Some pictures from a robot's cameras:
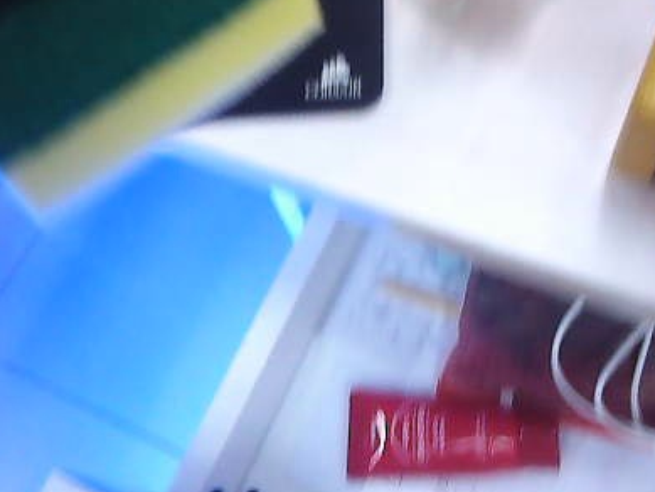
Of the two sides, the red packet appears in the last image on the right.
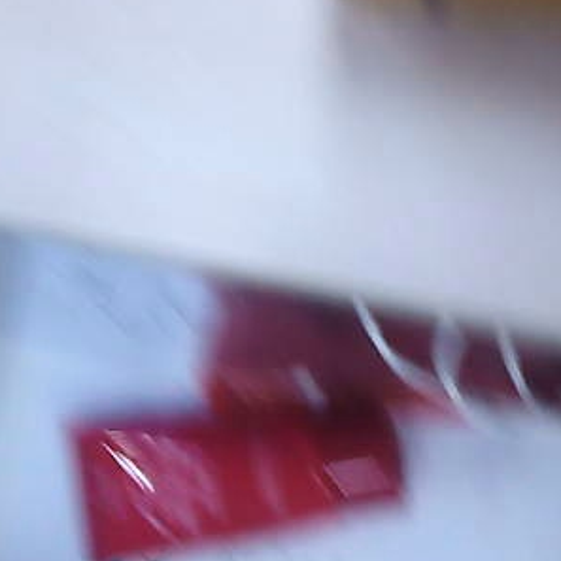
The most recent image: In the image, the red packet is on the left.
